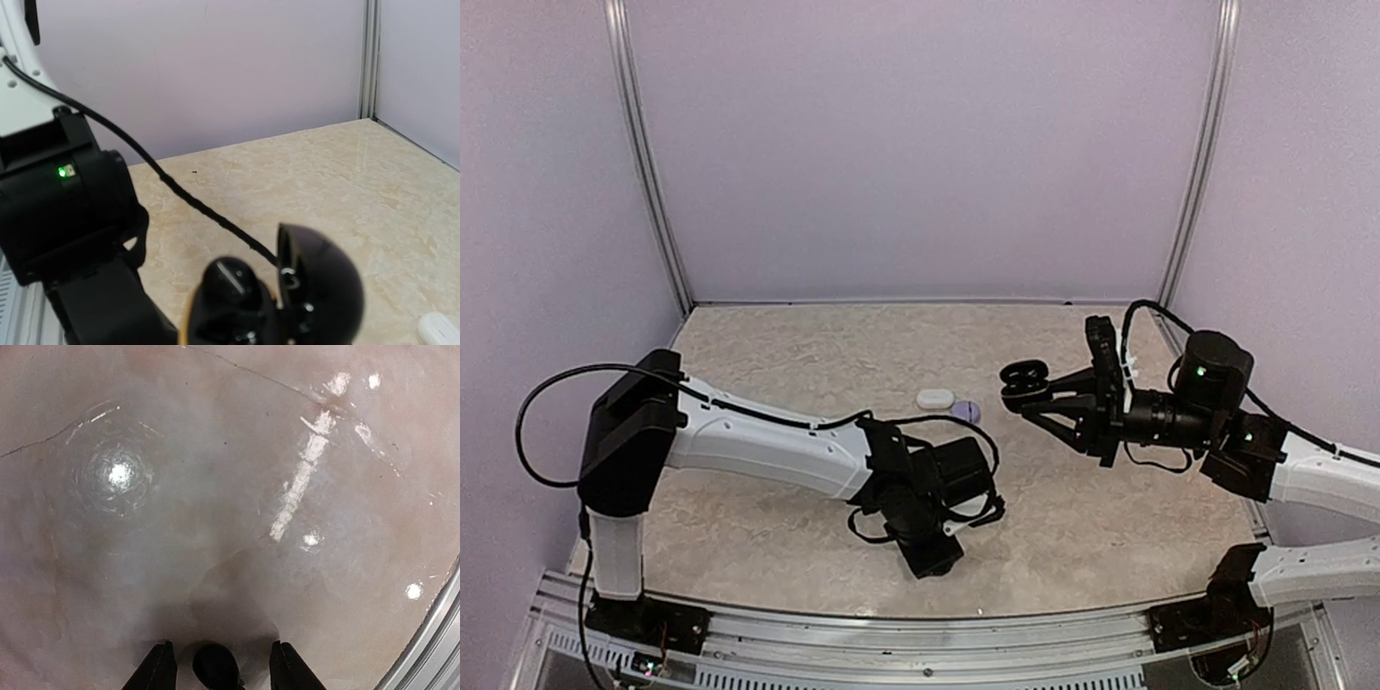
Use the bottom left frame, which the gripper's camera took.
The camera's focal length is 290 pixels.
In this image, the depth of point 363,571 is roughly 4 inches.
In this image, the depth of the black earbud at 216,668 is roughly 4 inches.
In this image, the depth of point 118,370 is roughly 3 inches.
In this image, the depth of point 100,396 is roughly 3 inches.
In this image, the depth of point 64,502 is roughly 3 inches.
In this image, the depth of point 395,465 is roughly 3 inches.
